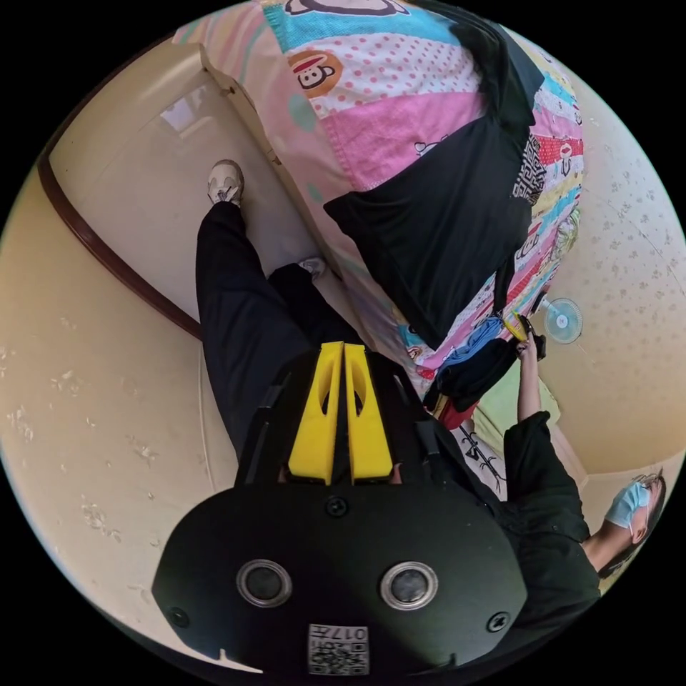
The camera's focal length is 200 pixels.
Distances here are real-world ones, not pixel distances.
The distance of pixel 406,280 from pixel 486,284 is about 15.1 inches.
Measured from the camera, pixel 486,284 is 19.5 inches away.
Of pixel 408,292 and the black shirt seen at 436,228, the shallower in depth is the black shirt seen at 436,228.
In terms of distance to the camera, between pixel 407,325 and pixel 211,414 the larger belongs to pixel 211,414.
The estimated depth of pixel 274,221 from the camera is 23.0 inches.
The depth of pixel 414,299 is 13.3 inches.
The camera is separated from pixel 406,280 by 12.0 inches.
